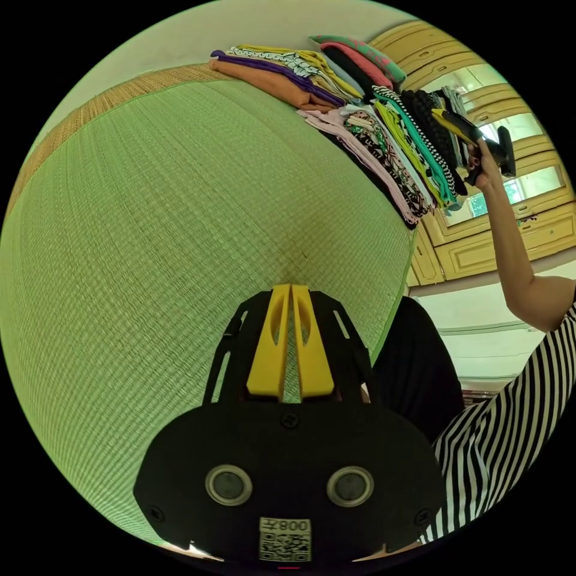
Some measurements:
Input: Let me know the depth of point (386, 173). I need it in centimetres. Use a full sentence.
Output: Looking through the camera, point (386, 173) is about 57.3 centimetres away.
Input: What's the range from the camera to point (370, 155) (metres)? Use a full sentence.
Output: The distance between the lens and point (370, 155) is 0.545 metres.
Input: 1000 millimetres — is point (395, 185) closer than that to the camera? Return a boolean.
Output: True
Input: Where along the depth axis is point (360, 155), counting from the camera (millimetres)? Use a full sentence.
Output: Seen from the camera, point (360, 155) lies at a depth of 548 millimetres.
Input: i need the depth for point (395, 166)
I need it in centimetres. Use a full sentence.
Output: The camera sees point (395, 166) at a depth of 53.8 centimetres.
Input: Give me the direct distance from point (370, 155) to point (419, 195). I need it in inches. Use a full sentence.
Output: The vector from point (370, 155) to point (419, 195) has a length of 11.4 inches.
